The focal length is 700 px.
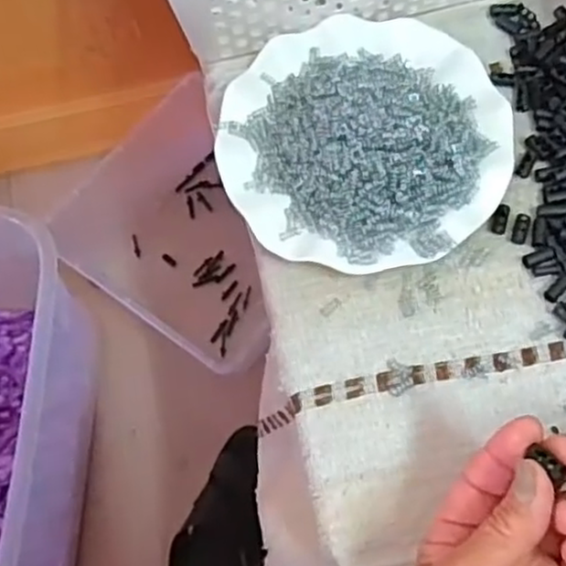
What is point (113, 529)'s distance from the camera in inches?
34.52

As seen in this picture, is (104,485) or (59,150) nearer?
(104,485)

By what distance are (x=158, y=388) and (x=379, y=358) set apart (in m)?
0.548

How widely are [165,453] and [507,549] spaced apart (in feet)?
2.145

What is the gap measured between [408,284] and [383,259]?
1.05 inches

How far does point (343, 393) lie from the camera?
40.5 centimetres

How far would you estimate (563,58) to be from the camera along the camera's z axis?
1.457 feet

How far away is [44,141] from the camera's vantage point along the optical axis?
100.0cm

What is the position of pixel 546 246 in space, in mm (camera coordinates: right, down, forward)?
(162, -22, 416)

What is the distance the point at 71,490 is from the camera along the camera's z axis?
0.829 metres

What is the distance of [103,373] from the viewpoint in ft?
3.013

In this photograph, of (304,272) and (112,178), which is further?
(112,178)

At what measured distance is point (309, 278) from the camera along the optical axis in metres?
0.429

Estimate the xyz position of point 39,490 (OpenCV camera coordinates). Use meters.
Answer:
(-0.247, 0.212, 0.781)

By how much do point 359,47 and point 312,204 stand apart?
0.417ft

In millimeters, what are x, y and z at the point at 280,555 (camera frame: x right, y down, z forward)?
(0, 166, 448)

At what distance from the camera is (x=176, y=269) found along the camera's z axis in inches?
38.47

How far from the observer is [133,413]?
2.982ft

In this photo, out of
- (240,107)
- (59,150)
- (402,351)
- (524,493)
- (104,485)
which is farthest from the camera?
(59,150)

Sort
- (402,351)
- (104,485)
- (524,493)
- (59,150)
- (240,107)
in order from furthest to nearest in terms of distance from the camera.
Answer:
(59,150) > (104,485) > (240,107) > (402,351) > (524,493)

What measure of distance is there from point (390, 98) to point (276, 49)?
10.0 cm

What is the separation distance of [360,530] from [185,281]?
2.080ft
